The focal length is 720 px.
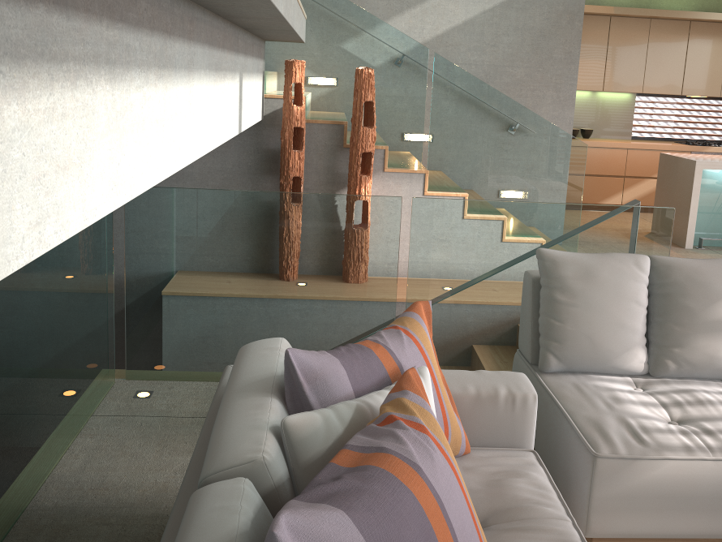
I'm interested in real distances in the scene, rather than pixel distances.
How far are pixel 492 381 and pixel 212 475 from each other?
1.14 meters

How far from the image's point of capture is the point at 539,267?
9.71 ft

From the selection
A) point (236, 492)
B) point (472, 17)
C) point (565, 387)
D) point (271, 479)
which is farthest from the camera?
point (472, 17)

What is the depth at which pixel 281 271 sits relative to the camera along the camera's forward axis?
3.55m

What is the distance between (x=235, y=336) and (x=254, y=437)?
2.08 m

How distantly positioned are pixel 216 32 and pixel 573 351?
6.55 feet

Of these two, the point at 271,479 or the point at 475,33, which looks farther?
the point at 475,33

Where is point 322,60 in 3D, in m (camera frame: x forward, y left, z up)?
(5.32, 0.29, 1.59)

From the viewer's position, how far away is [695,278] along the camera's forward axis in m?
2.95

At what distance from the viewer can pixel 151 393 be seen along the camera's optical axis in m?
3.53

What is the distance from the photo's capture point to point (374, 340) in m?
2.06

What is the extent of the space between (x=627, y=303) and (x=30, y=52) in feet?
7.99

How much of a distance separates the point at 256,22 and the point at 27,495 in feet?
7.11

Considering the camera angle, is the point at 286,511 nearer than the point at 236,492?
Yes

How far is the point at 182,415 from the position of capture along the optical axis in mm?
3328

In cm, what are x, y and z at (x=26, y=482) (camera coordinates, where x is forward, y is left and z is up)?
(261, 117, -73)

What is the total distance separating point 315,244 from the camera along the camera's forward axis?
11.6 ft

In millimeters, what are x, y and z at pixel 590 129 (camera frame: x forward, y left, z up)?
(9410, -3073, 1892)

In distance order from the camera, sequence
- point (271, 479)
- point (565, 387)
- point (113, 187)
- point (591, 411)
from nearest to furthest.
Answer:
point (271, 479), point (113, 187), point (591, 411), point (565, 387)

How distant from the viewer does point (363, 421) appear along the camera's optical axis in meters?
1.72

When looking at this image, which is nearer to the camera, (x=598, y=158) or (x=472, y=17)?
(x=472, y=17)

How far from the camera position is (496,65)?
666cm

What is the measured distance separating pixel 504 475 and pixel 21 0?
1.76 m
